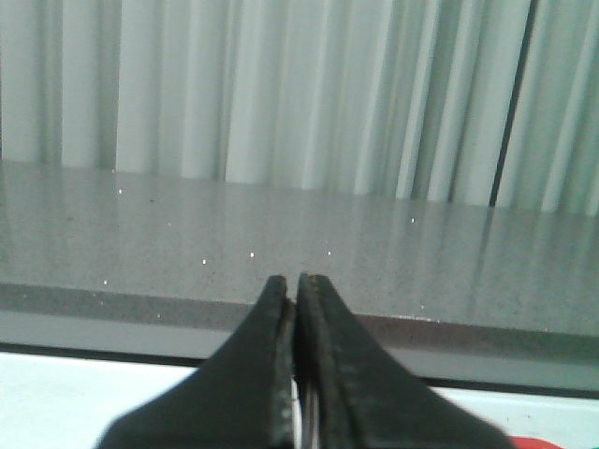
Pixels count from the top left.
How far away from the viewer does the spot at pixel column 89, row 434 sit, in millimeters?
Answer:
Roughly 460 millimeters from the viewpoint.
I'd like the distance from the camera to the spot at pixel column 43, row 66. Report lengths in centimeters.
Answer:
Estimated at 113.3 centimeters.
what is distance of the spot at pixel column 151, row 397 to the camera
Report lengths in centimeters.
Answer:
Maybe 51.8 centimeters.
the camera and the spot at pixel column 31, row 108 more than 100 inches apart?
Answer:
No.
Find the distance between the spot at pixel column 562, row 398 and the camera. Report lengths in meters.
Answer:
Close to 0.584 meters.
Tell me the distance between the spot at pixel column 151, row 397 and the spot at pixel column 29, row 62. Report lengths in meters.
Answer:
Around 0.949 meters, point to point.
